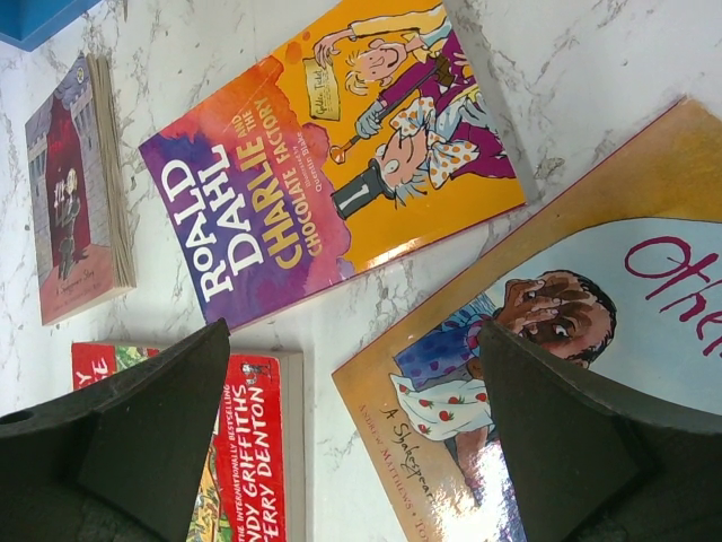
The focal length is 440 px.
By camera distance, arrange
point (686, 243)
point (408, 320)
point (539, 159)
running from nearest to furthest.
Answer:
point (686, 243) < point (539, 159) < point (408, 320)

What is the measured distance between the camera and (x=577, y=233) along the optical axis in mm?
179

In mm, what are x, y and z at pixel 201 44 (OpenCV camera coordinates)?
(-110, -160, 306)

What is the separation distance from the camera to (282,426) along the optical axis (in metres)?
0.23

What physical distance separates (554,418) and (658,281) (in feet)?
0.34

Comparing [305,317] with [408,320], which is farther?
[305,317]

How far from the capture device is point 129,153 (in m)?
0.34

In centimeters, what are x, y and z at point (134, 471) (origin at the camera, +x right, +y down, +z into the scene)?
(-4.4, 3.9, 8.6)

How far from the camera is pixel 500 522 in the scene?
18.7 centimetres

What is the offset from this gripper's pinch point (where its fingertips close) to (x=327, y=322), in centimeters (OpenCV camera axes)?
(-1.5, 0.6, 9.2)

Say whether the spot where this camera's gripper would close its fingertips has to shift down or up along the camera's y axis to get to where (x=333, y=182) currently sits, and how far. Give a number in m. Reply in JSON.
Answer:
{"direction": "up", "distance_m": 0.067}

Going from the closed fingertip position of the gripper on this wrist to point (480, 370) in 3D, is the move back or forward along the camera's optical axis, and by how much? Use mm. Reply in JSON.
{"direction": "forward", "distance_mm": 44}

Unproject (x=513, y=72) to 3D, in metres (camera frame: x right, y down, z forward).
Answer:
(0.070, -0.091, 0.198)

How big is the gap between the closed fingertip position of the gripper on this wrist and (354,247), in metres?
0.08

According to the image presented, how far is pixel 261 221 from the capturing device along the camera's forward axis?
0.25 meters

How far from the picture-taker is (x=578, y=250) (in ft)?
0.58

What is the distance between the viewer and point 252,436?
24.0cm

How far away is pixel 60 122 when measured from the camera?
374 millimetres

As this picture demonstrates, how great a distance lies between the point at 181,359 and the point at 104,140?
306 millimetres

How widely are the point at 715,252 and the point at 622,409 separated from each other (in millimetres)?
118

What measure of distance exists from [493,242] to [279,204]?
11.4 cm

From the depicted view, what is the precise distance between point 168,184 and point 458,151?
0.590ft

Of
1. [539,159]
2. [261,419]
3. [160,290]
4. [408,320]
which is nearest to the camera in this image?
[539,159]

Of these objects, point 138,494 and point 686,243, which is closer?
point 138,494

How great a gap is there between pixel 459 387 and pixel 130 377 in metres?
0.14

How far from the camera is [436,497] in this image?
19.9cm

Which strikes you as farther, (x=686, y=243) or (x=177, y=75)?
(x=177, y=75)
